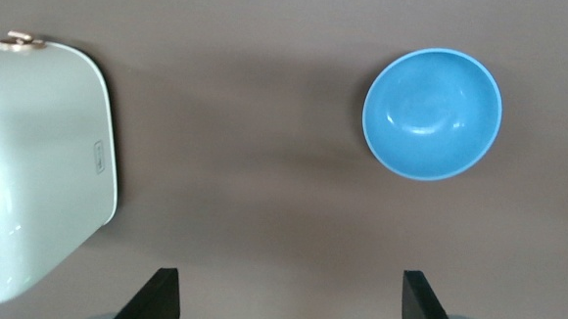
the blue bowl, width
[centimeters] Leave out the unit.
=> 13.4
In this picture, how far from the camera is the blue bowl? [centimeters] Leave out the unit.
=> 41.3
